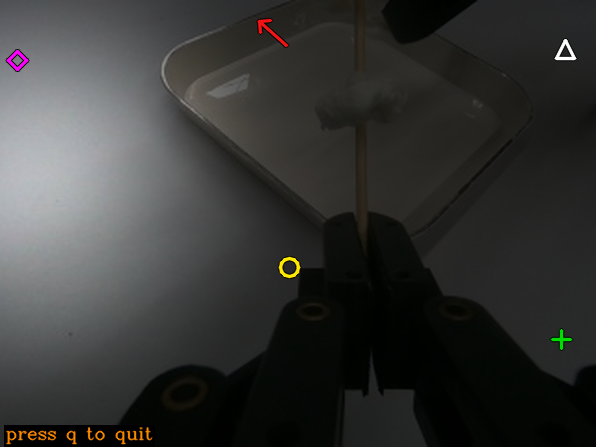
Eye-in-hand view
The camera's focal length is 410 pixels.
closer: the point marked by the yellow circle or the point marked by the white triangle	the point marked by the yellow circle
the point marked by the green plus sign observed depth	15 cm
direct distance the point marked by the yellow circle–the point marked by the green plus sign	11 cm
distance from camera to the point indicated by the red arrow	23 cm
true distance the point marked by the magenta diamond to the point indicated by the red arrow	13 cm
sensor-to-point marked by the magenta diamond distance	21 cm
